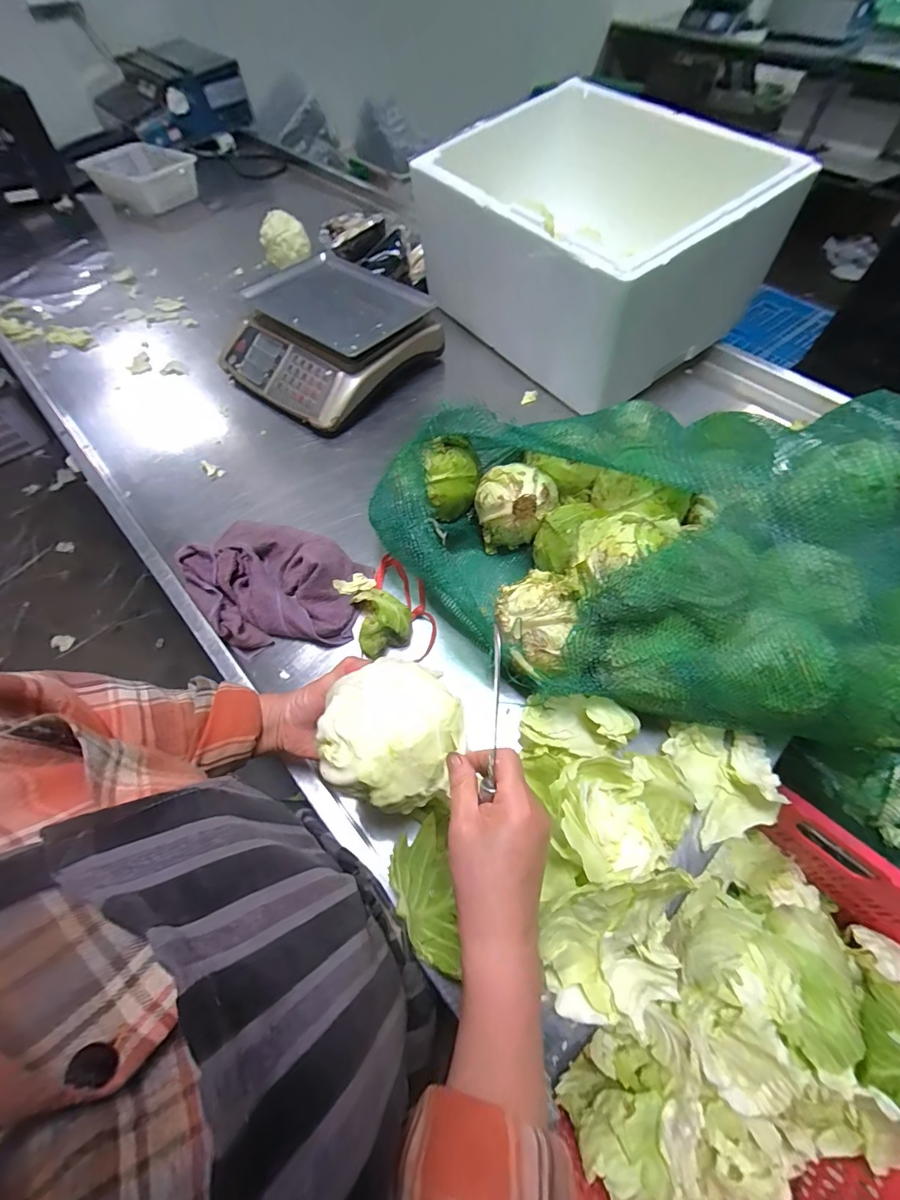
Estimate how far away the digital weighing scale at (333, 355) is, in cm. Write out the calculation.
Edges: (250, 392), (399, 283)
True size ≈ 38.6 cm
Size in pixels = √((399 − 250)² + (392 − 283)²) = 185 px
Focal length ≈ 430 px
Distance = focal length × true size ÷ size in pixels = 430 × 38.6 ÷ 185 = 89.7 cm
